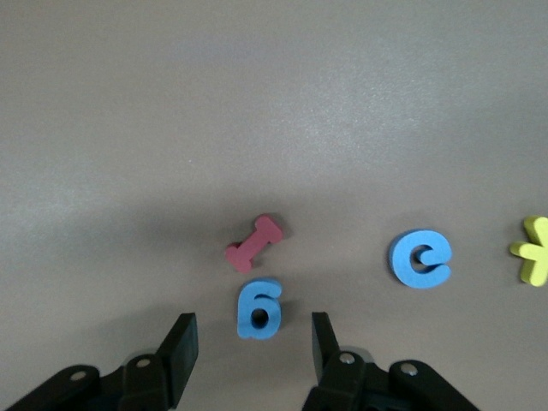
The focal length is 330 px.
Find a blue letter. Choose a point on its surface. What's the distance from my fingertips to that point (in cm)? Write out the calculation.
Where the fingertips would meet: pixel (253, 327), depth ~ 16.4 cm
Blue letter: pixel (259, 310), depth ~ 18.6 cm
Forward = object depth - fingertip depth = 18.6 - 16.4 = 2.2 cm
Right of the fingertips ~ 0.2 cm
Down from the fingertips ~ -0.2 cm
Total distance = sqrt(forward**2 + right**2 + down**2) = sqrt(2.2**2 + 0.2**2 + (-0.2)**2) = 2.2 cm
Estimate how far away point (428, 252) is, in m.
0.173
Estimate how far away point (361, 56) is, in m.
0.169
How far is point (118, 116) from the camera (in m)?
0.176
